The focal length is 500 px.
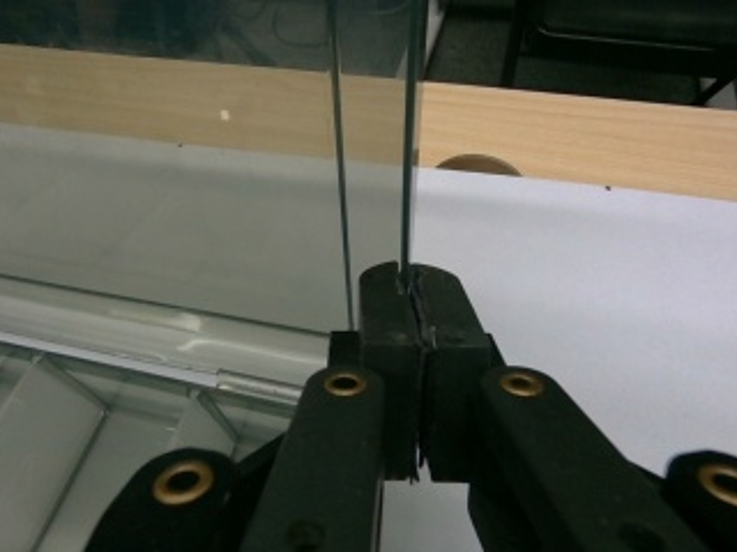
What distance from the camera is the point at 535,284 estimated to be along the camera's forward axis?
0.192m

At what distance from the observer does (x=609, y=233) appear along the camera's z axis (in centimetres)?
20.2

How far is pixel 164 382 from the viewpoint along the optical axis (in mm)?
139

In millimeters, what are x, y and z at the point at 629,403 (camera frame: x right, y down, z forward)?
(86, 42, 165)

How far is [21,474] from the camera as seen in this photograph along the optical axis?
137mm

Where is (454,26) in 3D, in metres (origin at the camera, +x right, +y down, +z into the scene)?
(0.255, -0.740, 1.478)

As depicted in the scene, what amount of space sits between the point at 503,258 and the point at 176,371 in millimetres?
127

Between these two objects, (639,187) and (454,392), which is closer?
(454,392)

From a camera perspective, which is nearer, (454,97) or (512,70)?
(454,97)

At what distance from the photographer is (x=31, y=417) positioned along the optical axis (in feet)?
0.450

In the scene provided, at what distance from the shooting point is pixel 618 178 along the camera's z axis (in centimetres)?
25.5

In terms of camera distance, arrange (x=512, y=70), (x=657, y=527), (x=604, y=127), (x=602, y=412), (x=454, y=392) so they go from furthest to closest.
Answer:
1. (x=512, y=70)
2. (x=604, y=127)
3. (x=602, y=412)
4. (x=454, y=392)
5. (x=657, y=527)

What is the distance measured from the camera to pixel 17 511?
5.45 inches

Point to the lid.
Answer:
(164, 217)

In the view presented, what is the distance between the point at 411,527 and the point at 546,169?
19.0cm

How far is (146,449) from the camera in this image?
163 mm

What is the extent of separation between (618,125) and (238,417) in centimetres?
25.4

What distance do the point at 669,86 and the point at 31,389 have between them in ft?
5.017
